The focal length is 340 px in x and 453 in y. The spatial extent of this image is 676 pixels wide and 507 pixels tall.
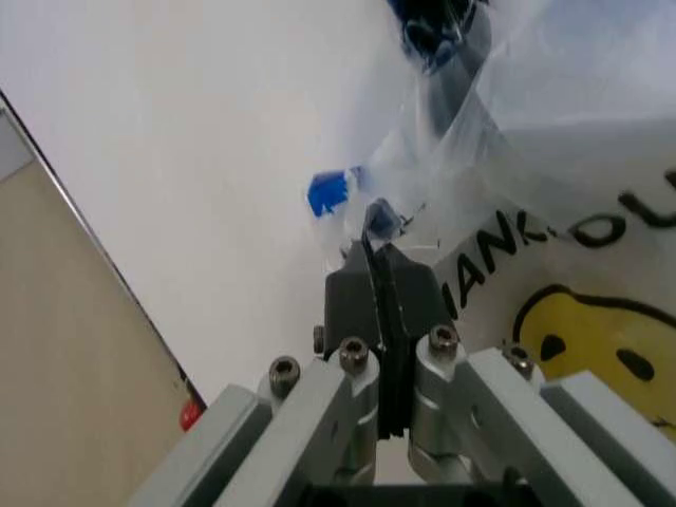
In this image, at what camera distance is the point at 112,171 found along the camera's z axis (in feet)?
1.858

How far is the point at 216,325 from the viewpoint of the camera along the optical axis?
585 millimetres

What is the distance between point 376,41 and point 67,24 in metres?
0.459

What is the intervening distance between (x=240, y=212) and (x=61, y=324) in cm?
167.6

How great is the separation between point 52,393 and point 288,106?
72.07 inches

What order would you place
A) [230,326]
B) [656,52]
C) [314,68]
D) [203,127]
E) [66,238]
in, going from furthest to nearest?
[66,238] > [230,326] > [203,127] > [314,68] > [656,52]

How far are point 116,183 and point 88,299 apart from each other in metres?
1.384

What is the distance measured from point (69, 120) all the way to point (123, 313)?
1358 millimetres

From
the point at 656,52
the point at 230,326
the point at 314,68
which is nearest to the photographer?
the point at 656,52

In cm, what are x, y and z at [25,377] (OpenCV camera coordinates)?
(-135.4, 40.4, 148.8)

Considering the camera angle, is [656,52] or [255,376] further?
[255,376]

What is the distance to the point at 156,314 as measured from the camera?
0.735 metres

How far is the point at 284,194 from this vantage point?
0.358m

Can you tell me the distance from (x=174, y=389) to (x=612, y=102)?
1964mm

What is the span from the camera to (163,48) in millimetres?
373

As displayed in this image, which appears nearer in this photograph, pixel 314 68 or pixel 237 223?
pixel 314 68

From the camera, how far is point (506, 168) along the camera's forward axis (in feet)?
0.661

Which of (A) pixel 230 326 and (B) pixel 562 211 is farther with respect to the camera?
(A) pixel 230 326

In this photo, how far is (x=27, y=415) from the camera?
1472 mm

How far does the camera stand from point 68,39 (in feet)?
1.536

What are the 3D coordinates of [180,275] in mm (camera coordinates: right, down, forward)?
(-263, 25, 584)

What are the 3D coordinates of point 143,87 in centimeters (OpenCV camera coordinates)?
(-23.7, -15.7, 42.2)

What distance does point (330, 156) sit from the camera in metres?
0.305
